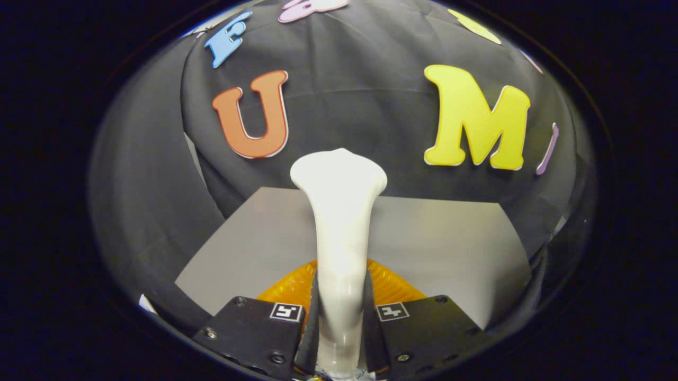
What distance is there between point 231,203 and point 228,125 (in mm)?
346

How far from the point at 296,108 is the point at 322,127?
0.08 meters

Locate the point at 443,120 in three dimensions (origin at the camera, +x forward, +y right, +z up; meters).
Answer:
(0.329, 0.243, 0.203)

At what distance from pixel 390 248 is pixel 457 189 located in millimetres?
406

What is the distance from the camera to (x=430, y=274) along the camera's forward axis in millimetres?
137

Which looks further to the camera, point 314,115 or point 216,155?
point 216,155

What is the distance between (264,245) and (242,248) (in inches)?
1.34

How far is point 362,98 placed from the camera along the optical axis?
1.016 feet

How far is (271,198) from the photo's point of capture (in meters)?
0.28

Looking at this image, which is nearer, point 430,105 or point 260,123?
point 430,105

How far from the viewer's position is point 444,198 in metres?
0.46

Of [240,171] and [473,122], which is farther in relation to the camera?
[240,171]

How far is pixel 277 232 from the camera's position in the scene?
0.21 m

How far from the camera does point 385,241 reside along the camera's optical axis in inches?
7.30

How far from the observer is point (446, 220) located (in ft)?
0.67

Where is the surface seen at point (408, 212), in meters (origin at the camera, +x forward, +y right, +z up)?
(0.226, 0.090, -0.031)

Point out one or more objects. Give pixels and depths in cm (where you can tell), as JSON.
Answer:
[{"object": "grey tabletop", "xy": [450, 238], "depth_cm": 17.6}, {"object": "white steamer", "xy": [339, 227]}]

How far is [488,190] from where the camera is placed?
427mm
